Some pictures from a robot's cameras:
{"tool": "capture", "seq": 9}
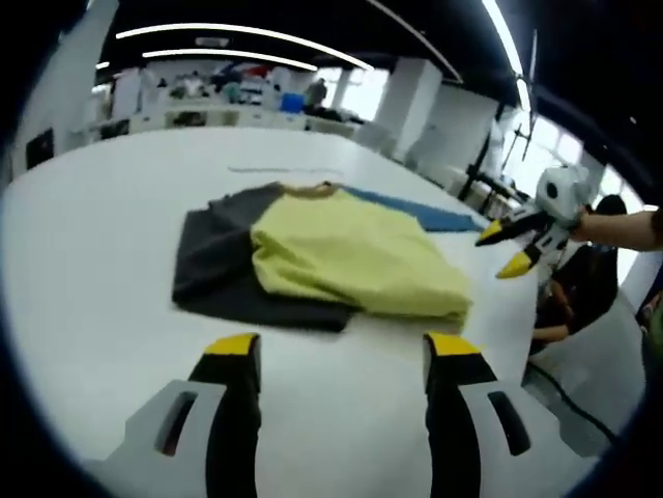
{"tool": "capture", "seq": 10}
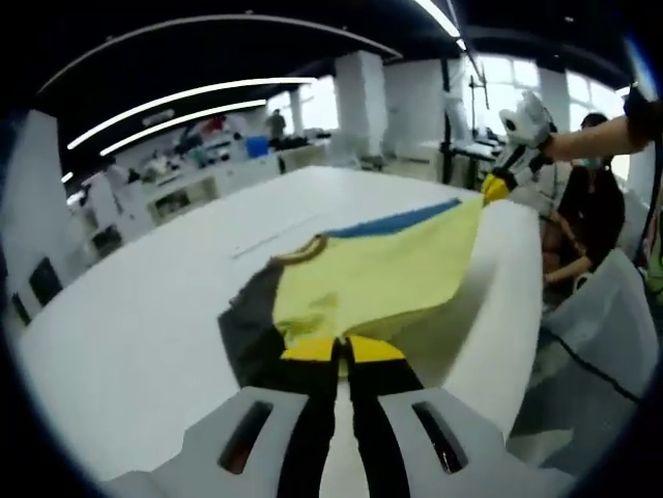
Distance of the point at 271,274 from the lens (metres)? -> approximately 0.39 metres
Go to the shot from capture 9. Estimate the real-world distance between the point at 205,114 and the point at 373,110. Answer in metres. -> approximately 3.70 metres
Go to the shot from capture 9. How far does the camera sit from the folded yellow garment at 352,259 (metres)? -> approximately 0.22 metres
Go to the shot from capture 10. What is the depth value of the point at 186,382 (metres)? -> approximately 0.20 metres
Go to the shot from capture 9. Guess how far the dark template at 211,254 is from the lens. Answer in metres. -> approximately 0.19 metres
